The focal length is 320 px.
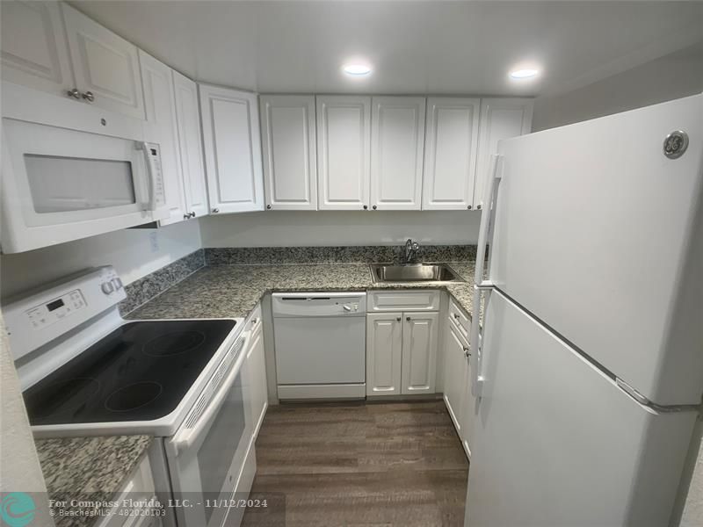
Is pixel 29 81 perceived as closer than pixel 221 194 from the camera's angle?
Yes

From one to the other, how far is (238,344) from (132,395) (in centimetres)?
47

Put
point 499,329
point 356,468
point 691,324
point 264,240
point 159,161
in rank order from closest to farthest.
point 691,324
point 499,329
point 159,161
point 356,468
point 264,240

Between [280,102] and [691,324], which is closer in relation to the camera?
[691,324]

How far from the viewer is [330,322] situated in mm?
2227

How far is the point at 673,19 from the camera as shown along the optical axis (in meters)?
1.19

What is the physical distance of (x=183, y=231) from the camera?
2.35m

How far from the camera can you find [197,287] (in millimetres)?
2117

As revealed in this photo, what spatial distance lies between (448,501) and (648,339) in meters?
1.59

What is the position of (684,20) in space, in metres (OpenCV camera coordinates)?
(1.26, -0.92, 1.20)

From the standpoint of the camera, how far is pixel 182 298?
6.30 ft

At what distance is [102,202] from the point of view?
40.0 inches

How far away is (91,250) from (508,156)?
1.80m

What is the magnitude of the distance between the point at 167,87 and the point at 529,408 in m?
2.10

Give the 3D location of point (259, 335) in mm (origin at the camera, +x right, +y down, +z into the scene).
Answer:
(-610, 482, 2109)

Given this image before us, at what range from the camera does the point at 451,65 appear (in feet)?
5.45

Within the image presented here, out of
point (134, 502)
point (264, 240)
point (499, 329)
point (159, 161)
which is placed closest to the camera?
point (134, 502)

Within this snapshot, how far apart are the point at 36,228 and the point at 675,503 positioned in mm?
1499

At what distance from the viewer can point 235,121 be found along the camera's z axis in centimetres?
209

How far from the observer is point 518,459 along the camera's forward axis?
98 cm

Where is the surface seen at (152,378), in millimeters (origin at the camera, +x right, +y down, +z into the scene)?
(-712, 410, 1136)

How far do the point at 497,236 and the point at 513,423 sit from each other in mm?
610

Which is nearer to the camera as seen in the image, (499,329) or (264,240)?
(499,329)
